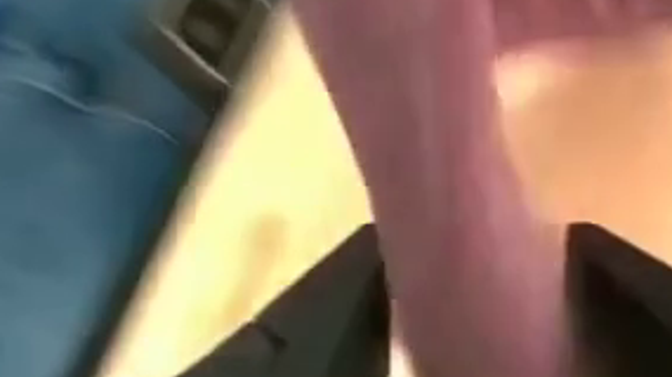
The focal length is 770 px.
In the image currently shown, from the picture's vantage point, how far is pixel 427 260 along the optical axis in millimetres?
93

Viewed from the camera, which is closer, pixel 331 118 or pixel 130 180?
pixel 331 118

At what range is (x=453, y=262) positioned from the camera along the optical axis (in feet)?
0.303

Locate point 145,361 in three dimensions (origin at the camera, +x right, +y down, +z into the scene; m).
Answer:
(-0.068, 0.062, 0.291)

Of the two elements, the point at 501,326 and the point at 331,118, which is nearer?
the point at 501,326

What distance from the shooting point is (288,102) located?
12.47 inches

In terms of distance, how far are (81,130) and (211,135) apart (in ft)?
0.777

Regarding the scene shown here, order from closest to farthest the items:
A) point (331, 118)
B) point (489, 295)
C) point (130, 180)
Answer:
1. point (489, 295)
2. point (331, 118)
3. point (130, 180)

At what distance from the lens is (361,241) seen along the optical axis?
0.324ft

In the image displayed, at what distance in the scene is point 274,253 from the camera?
28.4cm

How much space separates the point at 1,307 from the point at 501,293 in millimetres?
469

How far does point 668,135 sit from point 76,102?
1.379 feet

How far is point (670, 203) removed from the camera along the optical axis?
0.221 metres

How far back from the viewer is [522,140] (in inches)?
10.05

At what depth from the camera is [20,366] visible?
0.494 meters

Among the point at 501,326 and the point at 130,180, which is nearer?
the point at 501,326

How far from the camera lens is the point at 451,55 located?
8.8 centimetres

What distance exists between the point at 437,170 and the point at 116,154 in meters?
0.467

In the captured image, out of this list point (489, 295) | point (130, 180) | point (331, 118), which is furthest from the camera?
point (130, 180)

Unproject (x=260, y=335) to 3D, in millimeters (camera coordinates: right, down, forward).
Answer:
(-7, 13, 73)

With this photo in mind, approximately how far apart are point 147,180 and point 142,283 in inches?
8.86

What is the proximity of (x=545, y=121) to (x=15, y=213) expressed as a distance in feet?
1.249

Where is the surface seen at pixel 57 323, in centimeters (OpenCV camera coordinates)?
(-16.6, 8.0, 49.0)
